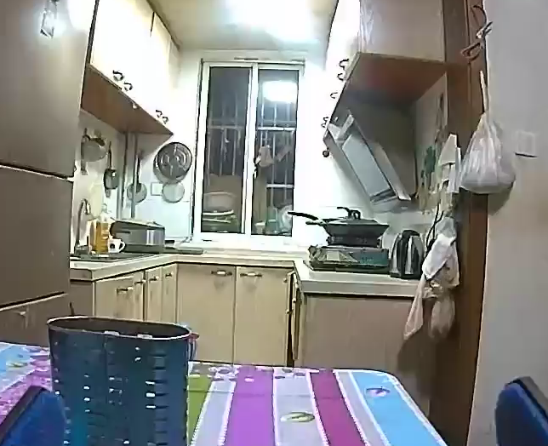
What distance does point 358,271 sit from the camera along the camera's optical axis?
241.1 centimetres

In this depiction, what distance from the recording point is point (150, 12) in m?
2.948

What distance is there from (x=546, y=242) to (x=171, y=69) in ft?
9.343

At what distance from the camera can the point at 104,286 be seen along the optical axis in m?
2.036

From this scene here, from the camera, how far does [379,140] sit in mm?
2508

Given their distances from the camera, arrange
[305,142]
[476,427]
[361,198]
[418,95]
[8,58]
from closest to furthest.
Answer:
[8,58] → [476,427] → [418,95] → [361,198] → [305,142]

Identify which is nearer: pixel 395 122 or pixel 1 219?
pixel 1 219

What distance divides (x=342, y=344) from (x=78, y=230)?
1.814m

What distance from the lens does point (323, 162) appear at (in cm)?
382.9

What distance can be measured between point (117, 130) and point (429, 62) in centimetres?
237.7

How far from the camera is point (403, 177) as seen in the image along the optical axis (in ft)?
8.163

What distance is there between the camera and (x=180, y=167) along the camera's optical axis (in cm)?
380.7

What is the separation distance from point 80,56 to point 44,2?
0.272 m

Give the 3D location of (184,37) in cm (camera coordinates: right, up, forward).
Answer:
(-64.5, 133.8, 356.2)

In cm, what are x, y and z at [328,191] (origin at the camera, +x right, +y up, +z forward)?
(39.8, 23.3, 379.0)

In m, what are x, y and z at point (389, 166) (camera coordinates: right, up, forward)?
(0.559, 0.277, 2.495)

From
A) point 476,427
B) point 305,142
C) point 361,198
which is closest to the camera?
point 476,427

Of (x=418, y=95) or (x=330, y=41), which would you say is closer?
(x=418, y=95)

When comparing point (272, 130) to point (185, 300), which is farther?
point (272, 130)

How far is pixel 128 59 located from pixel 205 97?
1.301 meters

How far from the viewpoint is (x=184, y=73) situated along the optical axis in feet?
12.602

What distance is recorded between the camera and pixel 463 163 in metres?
1.583

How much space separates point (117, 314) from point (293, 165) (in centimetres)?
212.5
